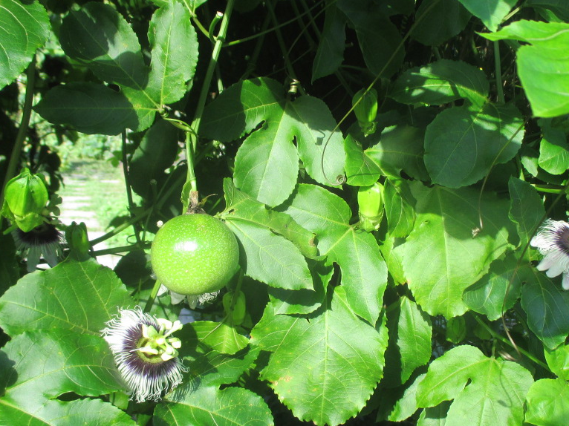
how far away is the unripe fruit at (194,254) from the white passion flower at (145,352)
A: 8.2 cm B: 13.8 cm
A
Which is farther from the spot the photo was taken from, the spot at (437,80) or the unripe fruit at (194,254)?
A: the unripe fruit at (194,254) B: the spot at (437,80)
B
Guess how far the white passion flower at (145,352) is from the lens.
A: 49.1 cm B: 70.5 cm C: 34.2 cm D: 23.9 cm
A
